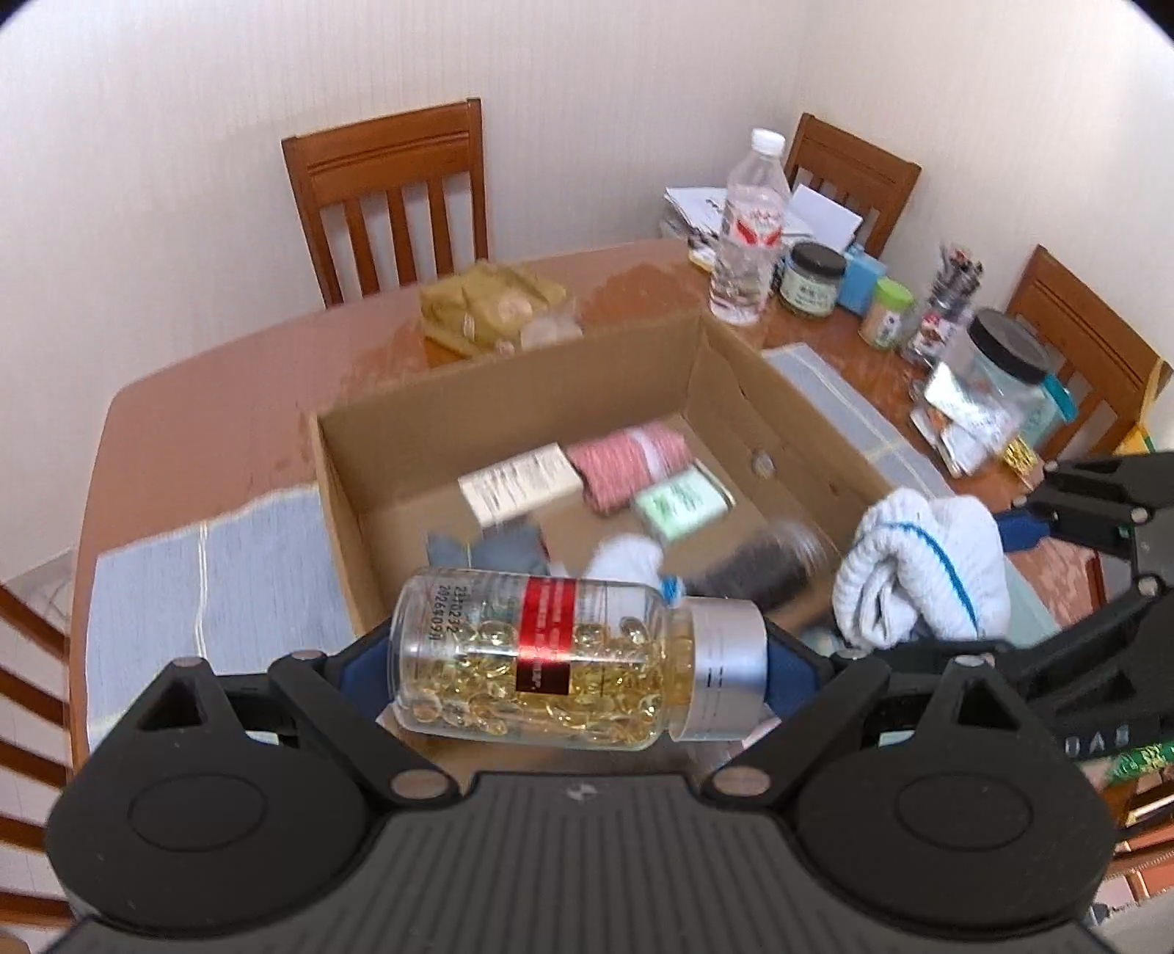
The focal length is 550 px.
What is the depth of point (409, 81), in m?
0.71
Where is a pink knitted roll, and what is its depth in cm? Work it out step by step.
Location: (625, 461)
Edge pixels: (620, 431), (643, 488)
Apparent size = √((643 - 620)² + (488 - 431)²) = 61 px
True size ≈ 4.1 cm
Distance from the camera = focal length × true size / apparent size = 550 × 4.1 / 61 = 37.0 cm
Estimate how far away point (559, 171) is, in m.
0.98
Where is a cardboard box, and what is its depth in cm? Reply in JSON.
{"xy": [393, 455], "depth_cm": 32.2}
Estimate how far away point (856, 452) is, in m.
0.28
